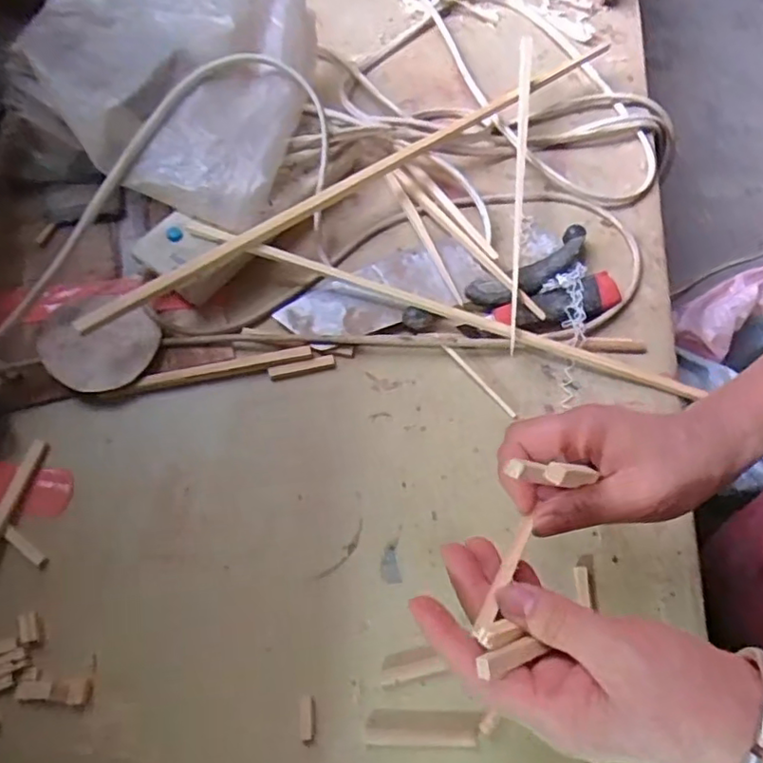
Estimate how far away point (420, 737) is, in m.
0.41
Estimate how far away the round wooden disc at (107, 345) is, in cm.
49.9
